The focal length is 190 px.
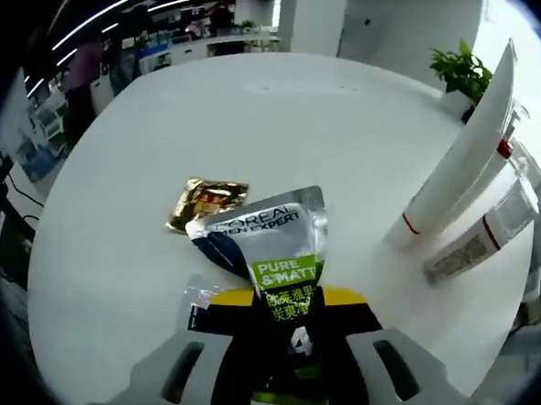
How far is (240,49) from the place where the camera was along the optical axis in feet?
7.247

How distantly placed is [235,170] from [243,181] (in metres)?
0.019

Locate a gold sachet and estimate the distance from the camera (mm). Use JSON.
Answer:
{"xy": [208, 202], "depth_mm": 173}

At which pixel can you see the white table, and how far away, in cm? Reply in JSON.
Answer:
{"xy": [245, 116], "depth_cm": 27.4}

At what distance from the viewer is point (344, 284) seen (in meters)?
0.127

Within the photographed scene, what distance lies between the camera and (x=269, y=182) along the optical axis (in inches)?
7.47

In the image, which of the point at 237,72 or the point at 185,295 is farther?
the point at 237,72

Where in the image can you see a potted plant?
[460,71]

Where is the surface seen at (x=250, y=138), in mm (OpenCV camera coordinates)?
(-25, -80, 236)

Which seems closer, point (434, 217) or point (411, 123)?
point (434, 217)

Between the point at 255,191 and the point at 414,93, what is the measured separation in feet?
2.808

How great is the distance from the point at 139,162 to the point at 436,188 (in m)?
0.308

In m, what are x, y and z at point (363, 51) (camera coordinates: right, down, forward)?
(1.343, -2.274, 1.997)

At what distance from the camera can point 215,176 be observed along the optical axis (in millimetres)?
195

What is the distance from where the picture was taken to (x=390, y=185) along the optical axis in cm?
19.5

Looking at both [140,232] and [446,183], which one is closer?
[446,183]

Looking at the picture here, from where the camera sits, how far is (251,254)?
4.36 inches

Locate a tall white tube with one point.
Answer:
(460, 158)

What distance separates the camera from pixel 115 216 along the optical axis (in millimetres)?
159

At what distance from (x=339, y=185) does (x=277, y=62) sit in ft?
1.945

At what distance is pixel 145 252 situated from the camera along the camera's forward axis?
14.0 cm
